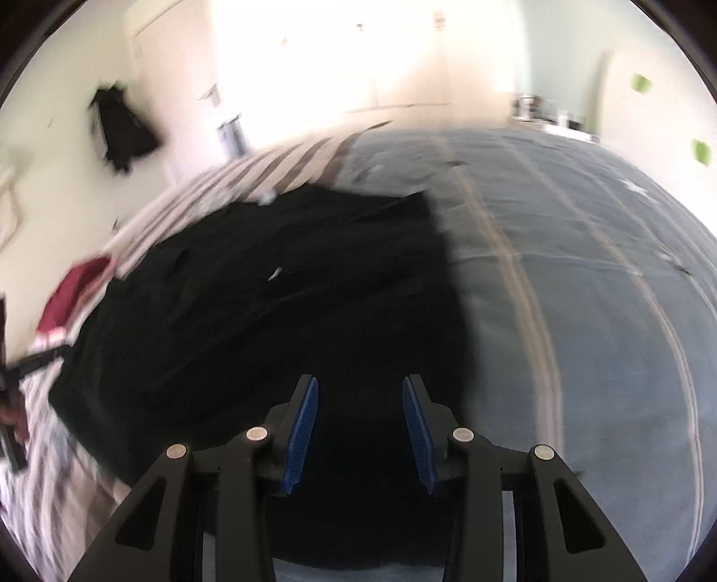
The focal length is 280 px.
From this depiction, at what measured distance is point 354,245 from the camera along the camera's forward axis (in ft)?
0.97

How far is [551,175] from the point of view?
0.39 m

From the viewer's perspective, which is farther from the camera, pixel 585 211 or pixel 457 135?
pixel 457 135

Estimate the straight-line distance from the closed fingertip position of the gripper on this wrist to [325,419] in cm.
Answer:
5.4

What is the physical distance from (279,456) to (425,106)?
1.62 m

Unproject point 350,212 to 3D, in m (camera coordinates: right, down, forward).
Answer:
(-0.012, -0.129, 0.357)

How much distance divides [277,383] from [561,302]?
245mm

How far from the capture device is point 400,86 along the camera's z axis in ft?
3.59

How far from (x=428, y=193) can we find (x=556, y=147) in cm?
57.2

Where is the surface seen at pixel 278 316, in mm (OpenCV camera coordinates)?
(-70, 7, 232)

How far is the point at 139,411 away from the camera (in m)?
0.18

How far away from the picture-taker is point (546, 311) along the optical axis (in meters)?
0.19

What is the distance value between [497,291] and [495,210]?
0.17 meters

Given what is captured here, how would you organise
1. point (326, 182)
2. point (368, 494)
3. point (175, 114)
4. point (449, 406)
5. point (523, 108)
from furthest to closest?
point (175, 114)
point (523, 108)
point (326, 182)
point (449, 406)
point (368, 494)

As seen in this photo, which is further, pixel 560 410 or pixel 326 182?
pixel 326 182

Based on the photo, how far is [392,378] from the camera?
0.580 ft

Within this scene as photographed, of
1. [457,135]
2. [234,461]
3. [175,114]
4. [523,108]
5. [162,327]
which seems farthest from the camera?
[175,114]

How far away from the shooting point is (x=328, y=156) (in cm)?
61.5

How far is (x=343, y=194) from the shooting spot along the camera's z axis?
40.5 cm

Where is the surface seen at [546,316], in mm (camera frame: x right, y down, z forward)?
(154, 7, 189)

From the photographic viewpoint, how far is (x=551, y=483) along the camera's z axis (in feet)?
0.16

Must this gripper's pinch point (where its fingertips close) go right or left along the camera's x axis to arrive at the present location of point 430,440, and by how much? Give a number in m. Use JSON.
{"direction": "right", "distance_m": 0.021}

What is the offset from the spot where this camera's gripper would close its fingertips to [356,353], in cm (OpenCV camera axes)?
(-0.3, -0.4, 6.5)

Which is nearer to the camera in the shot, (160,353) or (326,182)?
(160,353)

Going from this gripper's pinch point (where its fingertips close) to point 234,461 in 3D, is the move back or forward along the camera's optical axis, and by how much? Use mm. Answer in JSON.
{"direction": "back", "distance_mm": 68}

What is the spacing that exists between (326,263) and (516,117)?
4.844 feet
